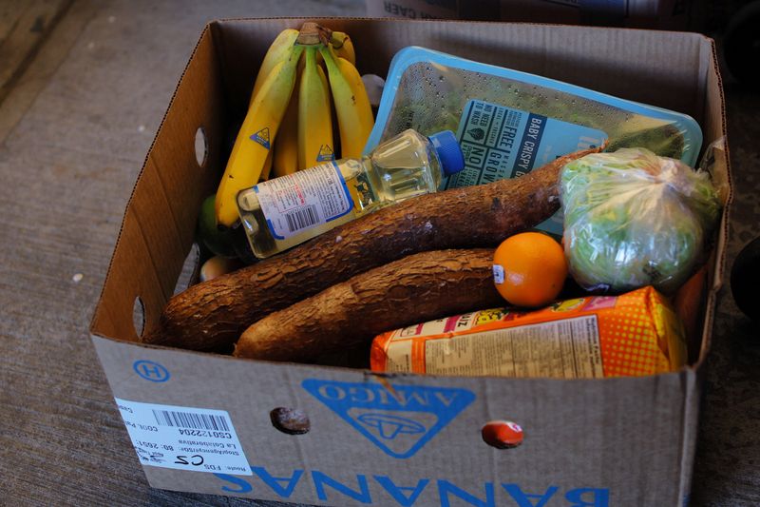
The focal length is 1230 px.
distance camera the brown root vegetable near [359, 255]
Reply in plain English.
Estimated at 103.1 centimetres.
In this picture, how far from the camera is the cooking oil bottle? Reply in plain English.
It's about 104.1 centimetres away.
What's the straight distance from the yellow banana near [256, 136] over to the brown root vegetable near [359, 255]? Reply in plain English.
My estimate is 17.6 centimetres.
In this picture, how far from the camera is the bunch of bananas? Reply in plain English.
Close to 117.2 centimetres.
